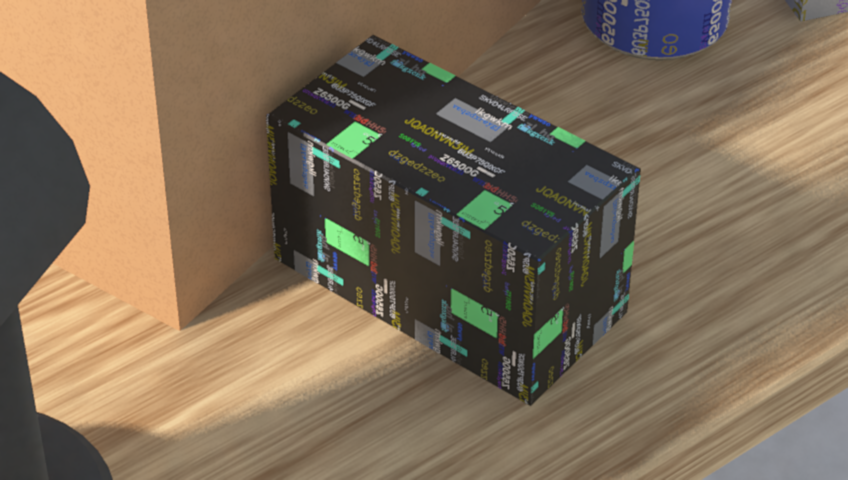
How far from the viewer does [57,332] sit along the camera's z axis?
84.7cm

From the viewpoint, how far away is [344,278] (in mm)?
851

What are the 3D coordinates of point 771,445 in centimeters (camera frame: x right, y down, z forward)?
(32.1, 19.0, 203.2)

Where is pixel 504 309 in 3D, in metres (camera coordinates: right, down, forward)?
(0.029, 0.025, 0.796)

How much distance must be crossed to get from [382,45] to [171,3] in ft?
0.407

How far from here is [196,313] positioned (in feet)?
2.798

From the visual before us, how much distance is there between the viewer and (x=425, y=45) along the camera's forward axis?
92.3 centimetres

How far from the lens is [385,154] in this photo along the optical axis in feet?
2.650

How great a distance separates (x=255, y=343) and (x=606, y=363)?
0.134 m

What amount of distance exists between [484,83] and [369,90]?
132mm

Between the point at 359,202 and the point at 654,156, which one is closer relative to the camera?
the point at 359,202

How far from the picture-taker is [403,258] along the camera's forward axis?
0.819 metres

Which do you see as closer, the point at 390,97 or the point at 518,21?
the point at 390,97

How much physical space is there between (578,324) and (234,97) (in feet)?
0.502

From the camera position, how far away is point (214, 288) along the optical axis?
857mm

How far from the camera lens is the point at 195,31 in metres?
0.772

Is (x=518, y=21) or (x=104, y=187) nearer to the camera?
(x=104, y=187)
